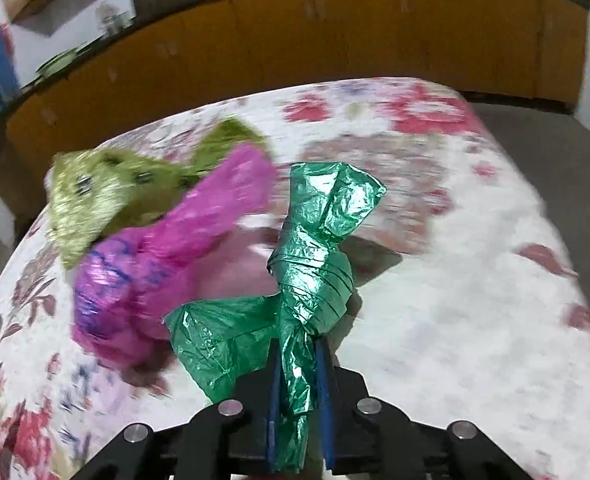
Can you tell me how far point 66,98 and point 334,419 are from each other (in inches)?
84.71

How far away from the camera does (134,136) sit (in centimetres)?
39.0

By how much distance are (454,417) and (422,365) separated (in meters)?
0.026

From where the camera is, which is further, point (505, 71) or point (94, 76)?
point (94, 76)

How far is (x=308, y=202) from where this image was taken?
134 mm

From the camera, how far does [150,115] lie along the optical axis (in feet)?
5.178

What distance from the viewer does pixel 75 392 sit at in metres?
0.132

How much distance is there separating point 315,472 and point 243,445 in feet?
0.167

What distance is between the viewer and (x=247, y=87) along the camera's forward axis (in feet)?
4.788

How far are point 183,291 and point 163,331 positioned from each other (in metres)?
0.022

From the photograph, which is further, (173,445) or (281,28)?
(281,28)

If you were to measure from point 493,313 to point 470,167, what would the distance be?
0.390ft

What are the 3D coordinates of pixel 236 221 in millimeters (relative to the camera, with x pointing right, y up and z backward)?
(-26, 8, -136)

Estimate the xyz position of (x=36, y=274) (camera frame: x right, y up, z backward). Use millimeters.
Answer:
(-259, -26, -228)

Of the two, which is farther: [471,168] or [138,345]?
[471,168]

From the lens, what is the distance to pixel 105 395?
0.129m

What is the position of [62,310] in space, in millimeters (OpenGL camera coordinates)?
(-178, -49, -183)

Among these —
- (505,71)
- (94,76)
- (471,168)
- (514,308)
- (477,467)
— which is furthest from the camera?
(94,76)

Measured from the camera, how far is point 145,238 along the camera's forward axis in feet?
0.466

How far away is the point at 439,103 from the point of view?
274 mm

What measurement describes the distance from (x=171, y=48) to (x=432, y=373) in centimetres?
173.6

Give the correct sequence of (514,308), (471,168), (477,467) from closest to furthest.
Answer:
1. (477,467)
2. (514,308)
3. (471,168)

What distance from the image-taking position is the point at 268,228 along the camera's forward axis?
0.621 ft
